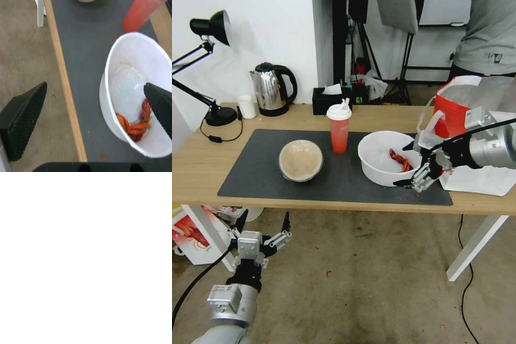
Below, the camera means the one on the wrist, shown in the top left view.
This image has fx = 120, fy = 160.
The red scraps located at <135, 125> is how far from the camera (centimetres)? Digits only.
33.7
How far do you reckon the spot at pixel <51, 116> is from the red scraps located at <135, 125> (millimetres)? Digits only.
858
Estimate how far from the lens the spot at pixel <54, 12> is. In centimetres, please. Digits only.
35.4
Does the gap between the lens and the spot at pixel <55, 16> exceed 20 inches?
no
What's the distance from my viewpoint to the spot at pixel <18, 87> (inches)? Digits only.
40.3
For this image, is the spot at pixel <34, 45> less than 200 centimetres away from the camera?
yes
